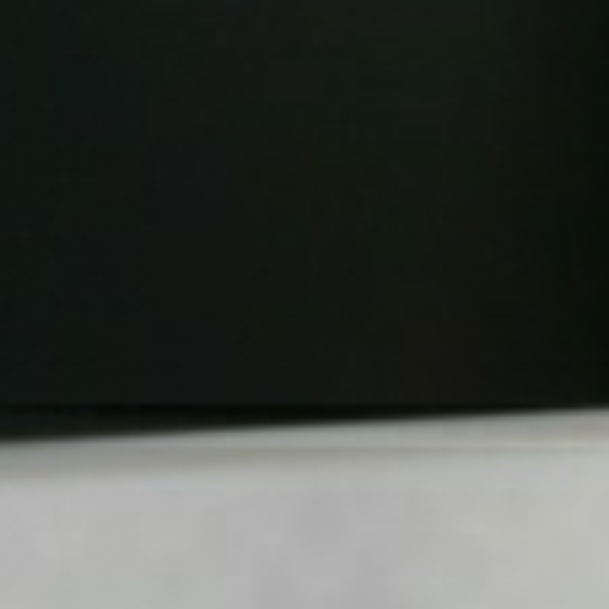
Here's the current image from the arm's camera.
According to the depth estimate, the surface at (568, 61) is 16.2 cm from the camera.
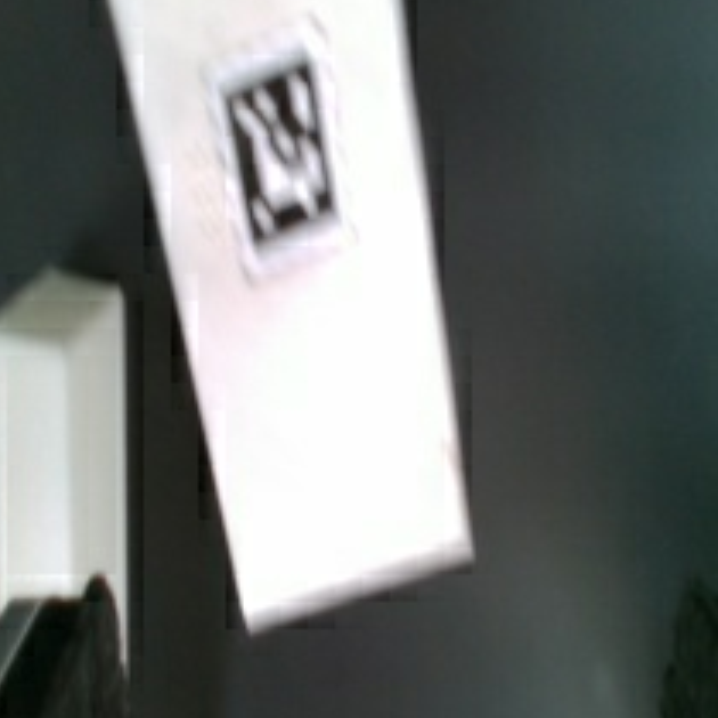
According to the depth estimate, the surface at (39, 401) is 13.0 cm from the camera.
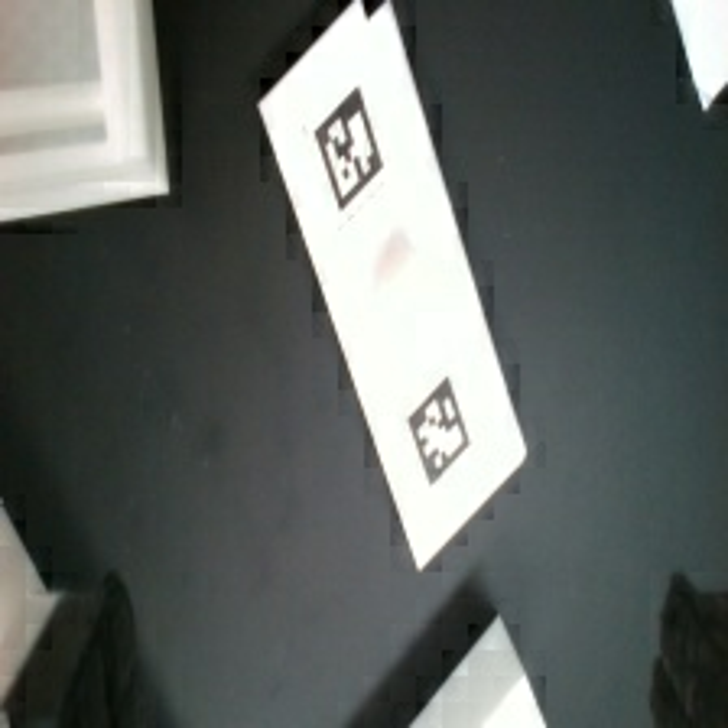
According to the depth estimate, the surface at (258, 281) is 21.1 cm from the camera.
